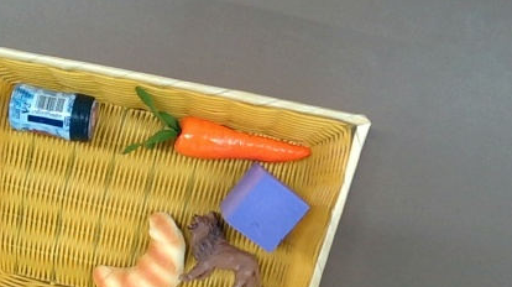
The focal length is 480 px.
From the camera's view, does putting your hand on the left side of the toy lion and pushing move the toy lion toward the croissant? Format: JSON
Answer: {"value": "no"}
Sweeping your eyes across this photo in one direction, from which side, right or left, should you start so that the toy lion is seen before the croissant? Format: JSON
Answer: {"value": "right"}
If this photo were flipped upside down, would the carrot appear below the toy lion? Format: JSON
Answer: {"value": "yes"}
